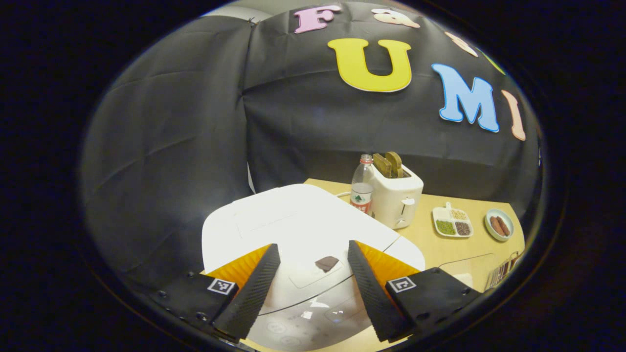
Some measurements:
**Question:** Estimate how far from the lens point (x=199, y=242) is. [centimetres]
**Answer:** 43.6 centimetres.

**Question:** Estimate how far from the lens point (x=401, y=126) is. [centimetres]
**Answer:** 43.9 centimetres.

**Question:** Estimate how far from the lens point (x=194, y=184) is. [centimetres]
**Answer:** 43.9 centimetres.

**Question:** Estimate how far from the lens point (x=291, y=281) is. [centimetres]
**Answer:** 10.7 centimetres.

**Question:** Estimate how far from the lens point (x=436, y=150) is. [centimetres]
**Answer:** 41.4 centimetres.

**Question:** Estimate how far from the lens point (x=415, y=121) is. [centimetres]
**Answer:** 41.1 centimetres.

